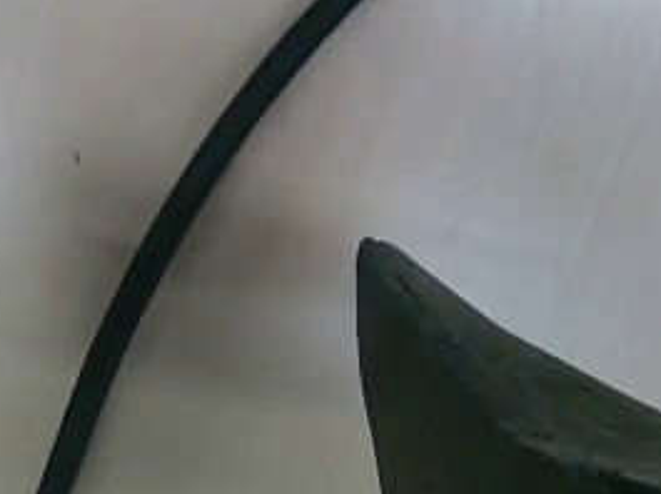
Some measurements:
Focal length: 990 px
Estimate the true distance between the spot at [138, 385] and the spot at [407, 148].
6.7 cm

How far does the camera sit from the spot at [43, 325]?
18.2 cm

So how far is the spot at [579, 213] from the spot at [43, 325]?
10.1 cm

For this image, determine the depth of the spot at [579, 213].
18.8 cm

